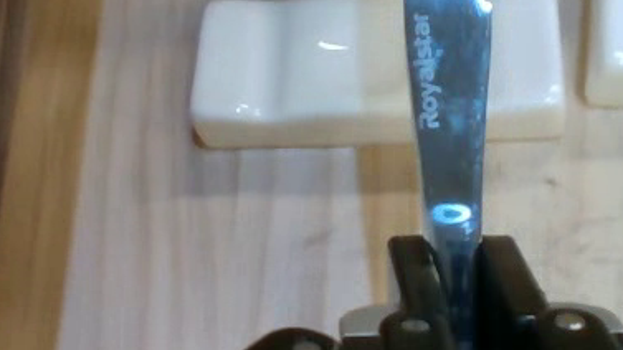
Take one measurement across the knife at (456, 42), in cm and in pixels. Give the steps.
Real size: about 1.5 cm
Opposite edges: (405, 44), (489, 41)
Size in pixels = sqrt((489 - 405)^2 + (44 - 41)^2) = 84 px
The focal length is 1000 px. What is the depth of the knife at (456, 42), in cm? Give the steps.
Distance from the camera = focal length * real size / size in pixels = 1000 * 1.5 / 84 = 17.9 cm
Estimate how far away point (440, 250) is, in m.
0.174
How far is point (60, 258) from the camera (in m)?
0.302
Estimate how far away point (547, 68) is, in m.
0.271
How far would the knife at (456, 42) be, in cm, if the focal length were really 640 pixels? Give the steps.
Distance from the camera = focal length * real size / size in pixels = 640 * 1.5 / 84 = 11.4 cm
